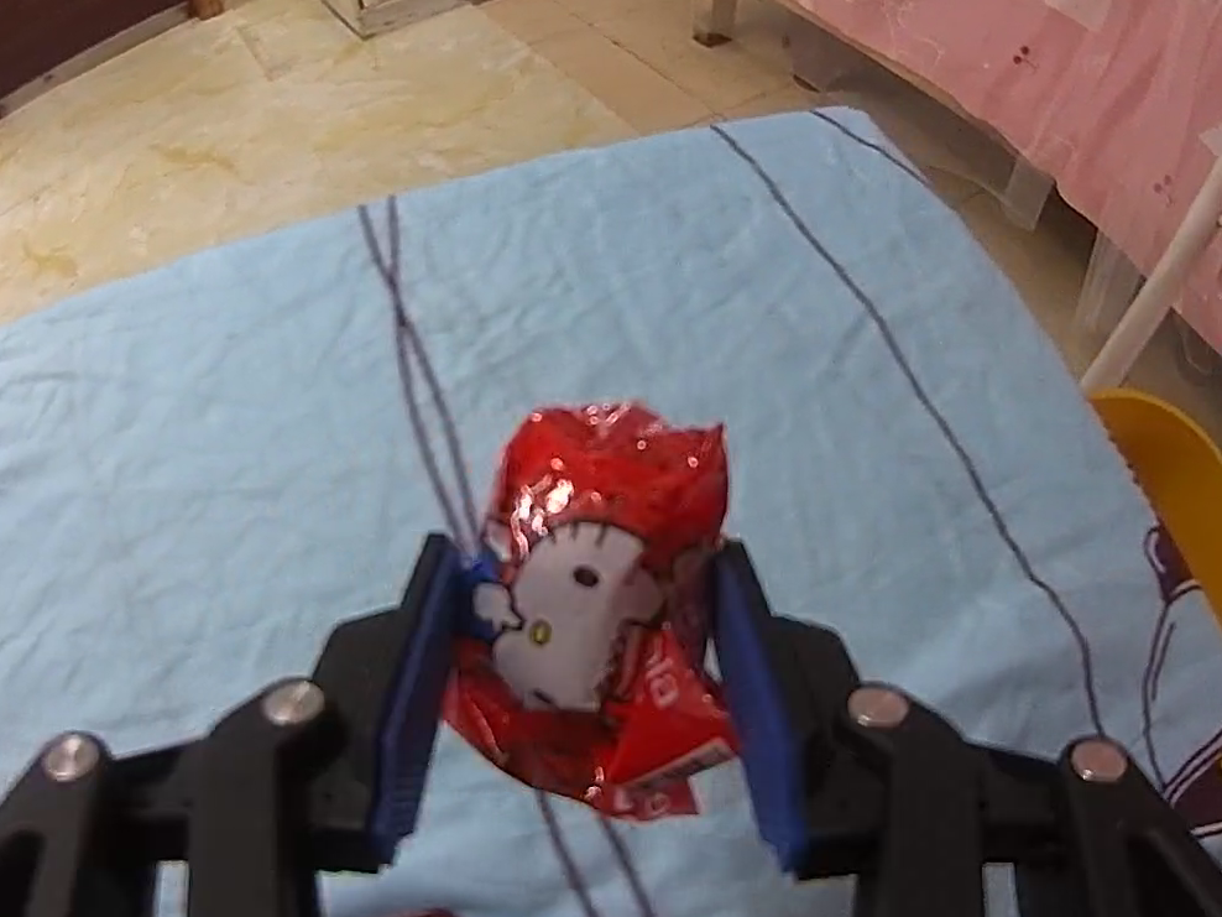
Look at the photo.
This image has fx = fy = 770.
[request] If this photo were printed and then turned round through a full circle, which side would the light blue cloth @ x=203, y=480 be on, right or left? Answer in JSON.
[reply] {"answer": "left"}
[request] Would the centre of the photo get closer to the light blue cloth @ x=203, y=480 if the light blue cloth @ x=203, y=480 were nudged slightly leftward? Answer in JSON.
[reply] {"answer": "no"}
